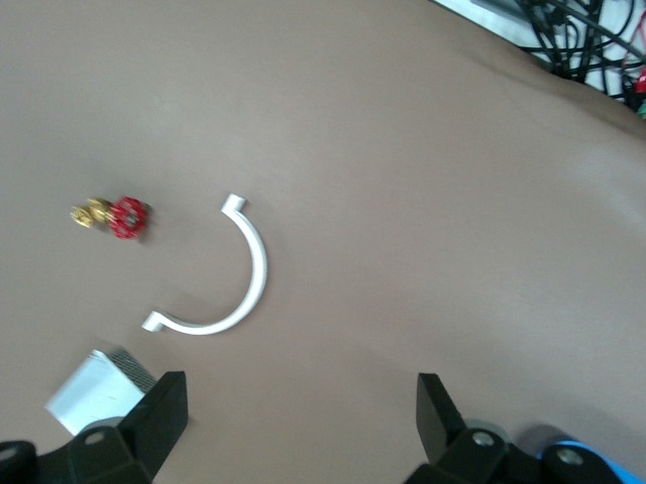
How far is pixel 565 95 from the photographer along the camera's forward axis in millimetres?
457

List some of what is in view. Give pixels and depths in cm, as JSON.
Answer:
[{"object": "red valve wheel", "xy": [125, 216], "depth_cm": 45.6}]

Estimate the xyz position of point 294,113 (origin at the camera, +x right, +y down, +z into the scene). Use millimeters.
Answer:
(-39, -163, 479)

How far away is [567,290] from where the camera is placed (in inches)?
18.13

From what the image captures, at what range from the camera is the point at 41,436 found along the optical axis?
507 millimetres

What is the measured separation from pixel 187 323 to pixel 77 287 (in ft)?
0.50

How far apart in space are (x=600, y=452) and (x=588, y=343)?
5.12 inches

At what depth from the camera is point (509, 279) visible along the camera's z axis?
0.47 meters

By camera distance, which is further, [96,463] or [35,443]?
[35,443]

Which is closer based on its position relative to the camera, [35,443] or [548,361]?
[548,361]

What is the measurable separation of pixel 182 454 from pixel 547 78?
0.65 metres

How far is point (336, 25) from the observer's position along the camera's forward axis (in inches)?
18.69

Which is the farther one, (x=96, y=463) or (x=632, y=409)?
(x=632, y=409)

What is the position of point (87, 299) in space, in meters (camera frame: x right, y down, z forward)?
(-0.308, 0.069, 0.501)

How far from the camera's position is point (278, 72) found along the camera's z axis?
480mm

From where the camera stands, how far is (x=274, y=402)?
19.14 inches

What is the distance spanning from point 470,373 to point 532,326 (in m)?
0.09

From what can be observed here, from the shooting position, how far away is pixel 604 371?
459 millimetres
